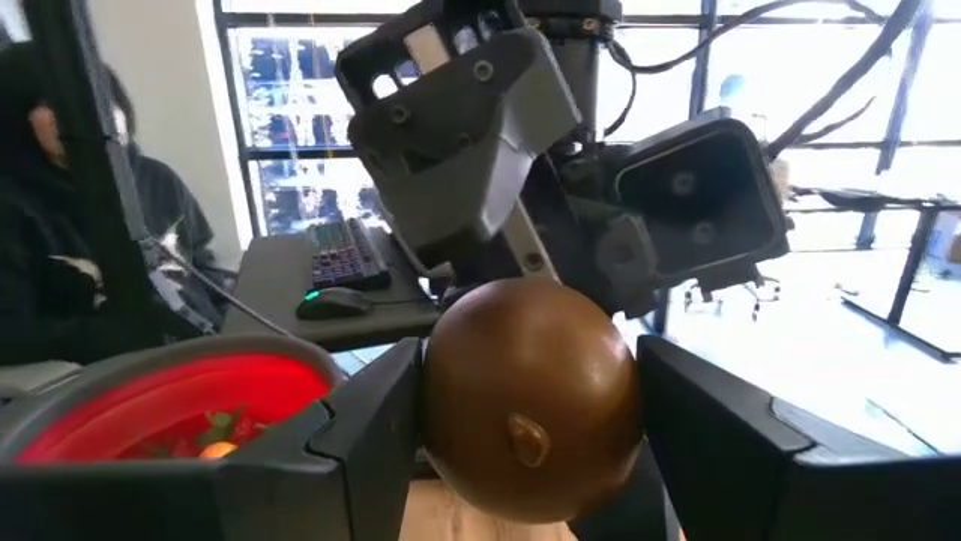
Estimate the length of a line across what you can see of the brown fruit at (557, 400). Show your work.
Physical span ≈ 4.1 cm
Edge pixels: (424, 400), (638, 400)
Span in the image = 638 - 424 = 214 px
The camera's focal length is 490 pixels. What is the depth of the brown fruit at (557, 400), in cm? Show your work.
Depth = focal length · physical span / span in the image = 490 · 4.1 / 214 = 9.4 cm
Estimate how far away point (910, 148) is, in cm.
359.4
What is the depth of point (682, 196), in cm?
16.5
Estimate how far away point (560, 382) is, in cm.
8.6
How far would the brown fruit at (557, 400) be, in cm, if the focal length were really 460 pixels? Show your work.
Depth = focal length · physical span / span in the image = 460 · 4.1 / 214 = 8.8 cm
